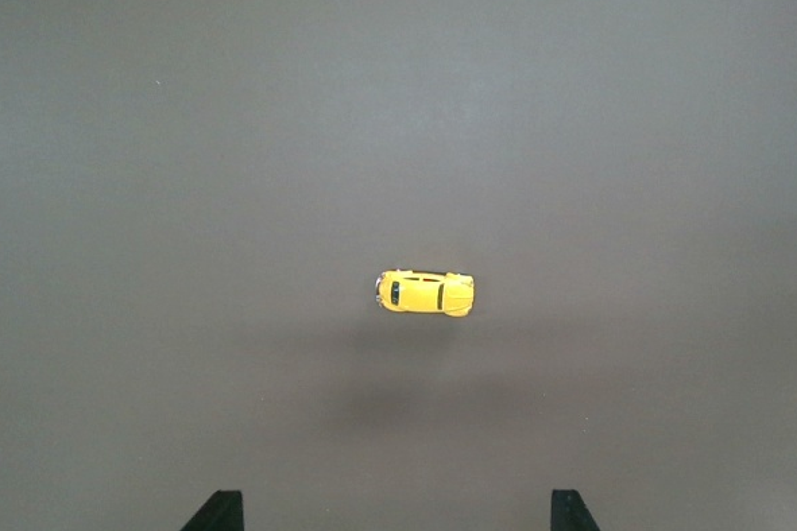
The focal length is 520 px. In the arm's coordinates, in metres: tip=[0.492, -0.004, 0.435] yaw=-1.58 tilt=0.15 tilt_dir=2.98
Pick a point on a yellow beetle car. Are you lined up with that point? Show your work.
Yellow beetle car: pixel (405, 291)
Where the gripper would land: (430, 265)
Offset right in the picture ≈ -0.028 m
Offset up in the picture ≈ -0.022 m
Picture right, in the arm's axes = (cos(yaw), sin(yaw)) = (cos(-1.58), sin(-1.58)) = (-0.009, -1.000)
Picture up, in the arm's axes = (-sin(yaw), cos(yaw)) = (1.000, -0.009)
Move = offset right × picture right + offset up × picture up = -0.028 × (-0.009, -1.000) + (-0.022) × (1.000, -0.009) = (-0.022, 0.028) m
Goal = tip + move = (0.492, -0.004) + (-0.022, 0.028) = (0.470, 0.024) m
Distance to move = √((-0.022)² + 0.028²) = 0.036 m
Lined up (within 0.02 m)? 0.036 ≥ 0.02, so no
